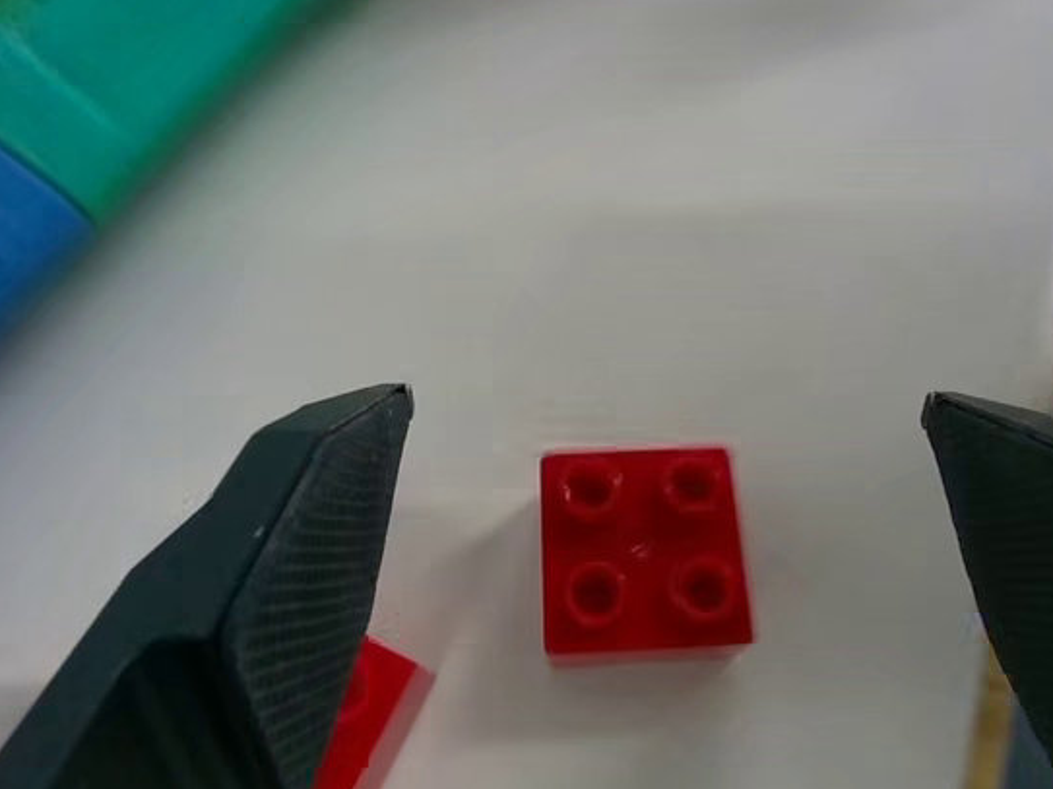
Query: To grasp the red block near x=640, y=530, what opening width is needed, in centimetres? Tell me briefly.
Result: To grasp the red block near x=640, y=530, the gripper must open about 3.0 cm.
